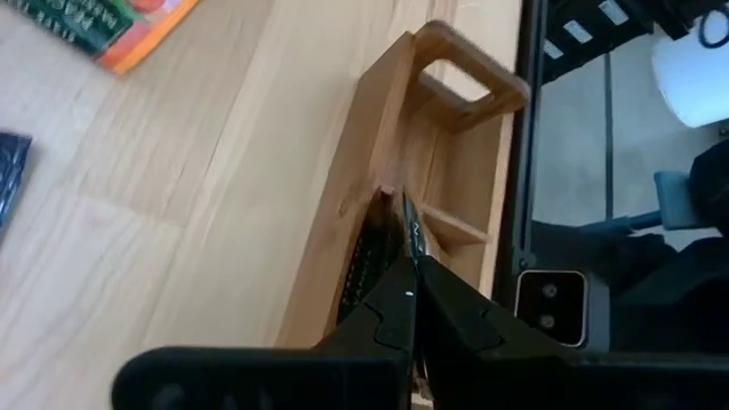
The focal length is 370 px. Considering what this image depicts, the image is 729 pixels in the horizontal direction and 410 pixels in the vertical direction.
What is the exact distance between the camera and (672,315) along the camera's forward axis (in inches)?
20.47

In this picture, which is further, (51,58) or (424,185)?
(424,185)

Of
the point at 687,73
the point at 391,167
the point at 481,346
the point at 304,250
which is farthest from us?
the point at 687,73

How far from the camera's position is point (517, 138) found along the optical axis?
28.6 cm

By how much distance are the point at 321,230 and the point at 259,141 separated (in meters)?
0.054

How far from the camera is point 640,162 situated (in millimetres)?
2166

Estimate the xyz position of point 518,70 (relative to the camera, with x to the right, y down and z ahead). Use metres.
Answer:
(0.131, -0.115, 0.312)

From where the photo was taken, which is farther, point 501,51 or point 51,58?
point 501,51

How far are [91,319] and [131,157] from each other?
0.064 meters

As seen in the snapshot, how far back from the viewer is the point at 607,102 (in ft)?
6.895

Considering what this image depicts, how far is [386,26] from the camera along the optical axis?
24.0cm

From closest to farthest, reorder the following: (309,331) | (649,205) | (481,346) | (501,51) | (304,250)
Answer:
(481,346) < (309,331) < (304,250) < (501,51) < (649,205)

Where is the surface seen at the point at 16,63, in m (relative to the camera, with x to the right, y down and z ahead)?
(-0.130, -0.053, 0.139)

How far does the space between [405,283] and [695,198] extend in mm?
715

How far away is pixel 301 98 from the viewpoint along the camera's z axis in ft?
0.651

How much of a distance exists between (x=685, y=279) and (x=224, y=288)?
65.0 cm

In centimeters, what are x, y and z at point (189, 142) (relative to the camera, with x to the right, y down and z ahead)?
(-7.8, -2.8, 16.5)

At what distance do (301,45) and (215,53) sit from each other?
0.156ft

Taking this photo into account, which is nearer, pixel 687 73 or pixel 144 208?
pixel 144 208

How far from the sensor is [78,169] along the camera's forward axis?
14.2 centimetres

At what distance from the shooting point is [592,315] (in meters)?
0.198

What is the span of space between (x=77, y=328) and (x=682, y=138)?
3407 millimetres

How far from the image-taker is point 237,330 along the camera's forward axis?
16.1 centimetres
